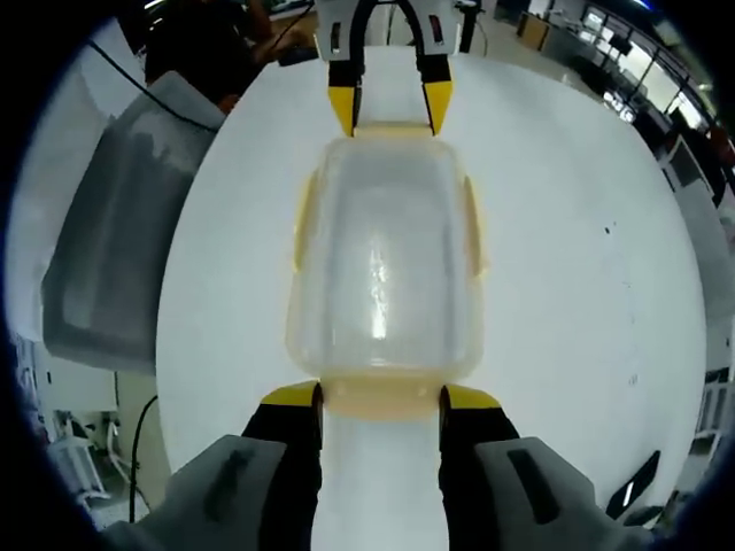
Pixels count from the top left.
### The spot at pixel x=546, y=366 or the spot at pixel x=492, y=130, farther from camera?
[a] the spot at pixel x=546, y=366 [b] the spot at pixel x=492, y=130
[b] the spot at pixel x=492, y=130

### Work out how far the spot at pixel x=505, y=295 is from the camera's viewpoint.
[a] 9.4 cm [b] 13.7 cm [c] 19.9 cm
[c] 19.9 cm

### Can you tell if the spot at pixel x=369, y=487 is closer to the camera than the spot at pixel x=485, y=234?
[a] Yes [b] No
[a] Yes

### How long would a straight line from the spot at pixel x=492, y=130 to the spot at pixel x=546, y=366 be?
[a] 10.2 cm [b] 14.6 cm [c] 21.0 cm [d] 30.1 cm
[d] 30.1 cm

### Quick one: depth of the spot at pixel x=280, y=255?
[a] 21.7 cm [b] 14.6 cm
[a] 21.7 cm

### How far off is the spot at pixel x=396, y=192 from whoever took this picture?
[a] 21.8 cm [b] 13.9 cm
[a] 21.8 cm

